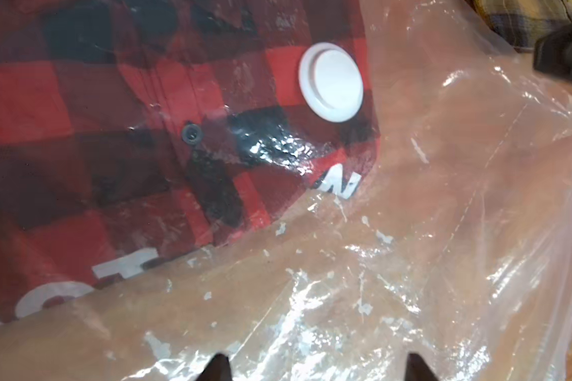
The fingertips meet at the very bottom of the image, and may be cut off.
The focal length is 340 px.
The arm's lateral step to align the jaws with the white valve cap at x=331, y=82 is 1.1 centimeters to the right.
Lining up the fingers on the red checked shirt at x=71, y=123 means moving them 11.3 centimeters to the left and 3.8 centimeters up.
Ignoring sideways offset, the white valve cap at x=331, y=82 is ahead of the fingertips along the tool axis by 16.7 centimeters.
